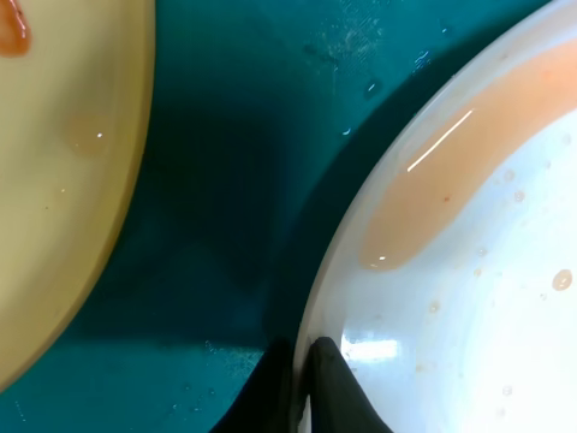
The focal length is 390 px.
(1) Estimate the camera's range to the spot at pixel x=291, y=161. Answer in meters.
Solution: Estimated at 0.090 m.
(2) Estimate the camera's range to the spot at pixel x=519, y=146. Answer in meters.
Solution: Estimated at 0.089 m.
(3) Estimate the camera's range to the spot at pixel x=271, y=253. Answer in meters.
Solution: Estimated at 0.095 m.
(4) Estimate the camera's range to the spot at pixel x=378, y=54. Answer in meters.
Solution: Estimated at 0.085 m.
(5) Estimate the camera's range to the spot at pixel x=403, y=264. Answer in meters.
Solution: Estimated at 0.094 m.
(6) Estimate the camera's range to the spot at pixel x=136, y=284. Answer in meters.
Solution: Estimated at 0.095 m.
